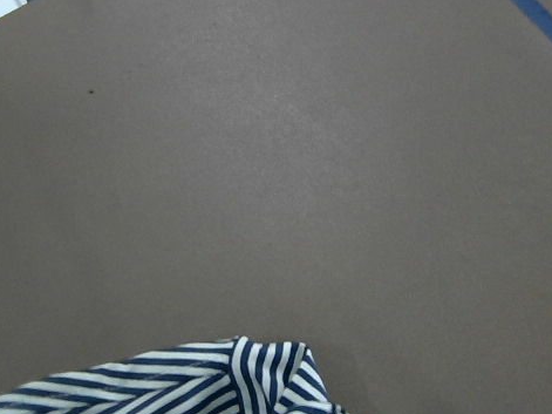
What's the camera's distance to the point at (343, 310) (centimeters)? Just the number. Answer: 23.6
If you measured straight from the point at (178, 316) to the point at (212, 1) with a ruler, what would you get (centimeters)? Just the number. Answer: 17.2
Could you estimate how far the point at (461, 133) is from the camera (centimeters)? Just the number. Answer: 25.9
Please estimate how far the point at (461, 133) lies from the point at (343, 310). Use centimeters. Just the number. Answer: 10.0
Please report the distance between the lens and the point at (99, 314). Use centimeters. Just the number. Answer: 24.0
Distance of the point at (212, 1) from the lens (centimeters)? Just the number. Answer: 29.5
